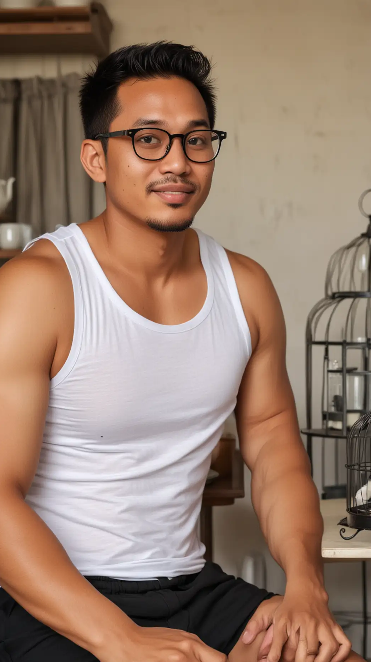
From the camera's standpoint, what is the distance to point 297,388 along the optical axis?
10.1 ft

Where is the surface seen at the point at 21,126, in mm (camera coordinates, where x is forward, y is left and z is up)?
(2985, 599, 749)

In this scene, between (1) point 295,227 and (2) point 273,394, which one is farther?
(1) point 295,227

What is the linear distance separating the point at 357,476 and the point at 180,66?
1.00m

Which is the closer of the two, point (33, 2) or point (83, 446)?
point (83, 446)

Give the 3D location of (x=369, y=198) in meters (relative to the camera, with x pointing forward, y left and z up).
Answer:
(3.04, -0.69, 0.50)

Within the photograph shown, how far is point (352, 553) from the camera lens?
61.4 inches

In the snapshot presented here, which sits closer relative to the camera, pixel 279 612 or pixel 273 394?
pixel 279 612

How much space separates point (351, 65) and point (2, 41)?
4.19 ft

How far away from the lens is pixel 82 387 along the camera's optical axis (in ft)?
3.98

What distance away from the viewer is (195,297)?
1.39 metres

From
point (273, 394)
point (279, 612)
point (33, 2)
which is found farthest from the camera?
point (33, 2)

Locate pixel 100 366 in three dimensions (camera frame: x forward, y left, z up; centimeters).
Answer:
(122, 13, -5)

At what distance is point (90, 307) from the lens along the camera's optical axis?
1.24 m

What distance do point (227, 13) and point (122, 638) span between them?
260cm

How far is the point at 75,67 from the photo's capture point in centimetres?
306

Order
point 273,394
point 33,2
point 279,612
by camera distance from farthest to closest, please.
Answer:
point 33,2 → point 273,394 → point 279,612

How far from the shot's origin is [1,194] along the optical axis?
2.82 metres

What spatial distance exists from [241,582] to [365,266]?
5.25 ft

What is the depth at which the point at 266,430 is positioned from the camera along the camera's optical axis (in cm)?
142

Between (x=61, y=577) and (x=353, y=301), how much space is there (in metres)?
1.85

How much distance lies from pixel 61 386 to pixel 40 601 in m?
0.32

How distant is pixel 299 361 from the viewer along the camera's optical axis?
3.08 m
